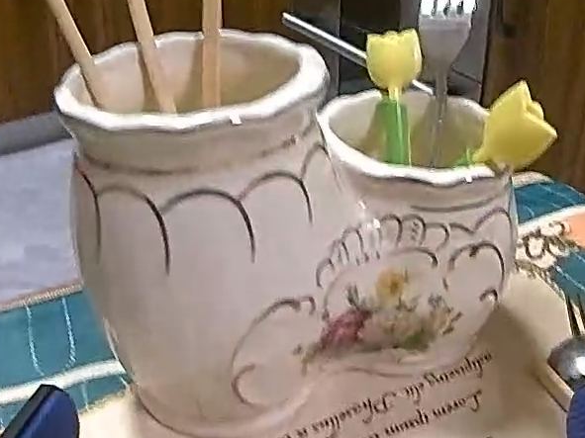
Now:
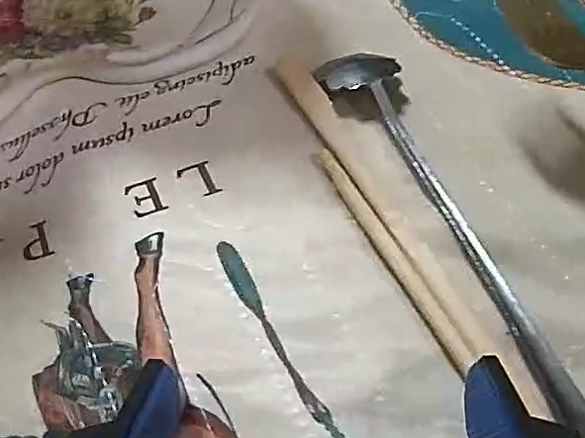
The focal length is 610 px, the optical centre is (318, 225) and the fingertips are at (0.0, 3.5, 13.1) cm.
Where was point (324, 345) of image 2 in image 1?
out of view
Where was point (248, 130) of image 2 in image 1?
[509, 411]
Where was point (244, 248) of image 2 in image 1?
out of view
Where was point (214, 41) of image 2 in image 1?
[459, 341]
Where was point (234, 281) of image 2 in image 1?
out of view
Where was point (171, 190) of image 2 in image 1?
out of view
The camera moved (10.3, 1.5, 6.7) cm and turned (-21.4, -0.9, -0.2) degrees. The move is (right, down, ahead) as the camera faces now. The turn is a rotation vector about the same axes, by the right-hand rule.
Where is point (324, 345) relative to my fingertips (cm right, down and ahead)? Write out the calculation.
In image 1: out of view, so can't triangulate
Depth ≈ 13.7 cm
Right of the camera = (x - centre x) * depth / focal length = (324 - 318) * 13.7 / 610 = 0.1 cm
Down from the camera = (y - centre y) * depth / focal length = (345 - 225) * 13.7 / 610 = 2.7 cm
Offset = (right, down, depth) - fingertips = (0.1, 2.7, 13.7) - (0.0, 3.5, 13.1) = (0.1, -0.8, 0.6) cm
Between the fingers? maybe
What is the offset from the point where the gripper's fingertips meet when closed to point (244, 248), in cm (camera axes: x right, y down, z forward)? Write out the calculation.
In image 1: out of view, so can't triangulate
Depth ≈ 15.3 cm
Right of the camera = (x - centre x) * depth / focal length = (244 - 318) * 15.3 / 610 = -1.9 cm
Down from the camera = (y - centre y) * depth / focal length = (248 - 225) * 15.3 / 610 = 0.6 cm
Offset = (right, down, depth) - fingertips = (-1.9, 0.6, 15.3) - (0.0, 3.5, 13.1) = (-1.9, -2.9, 2.2) cm
Between the fingers? no
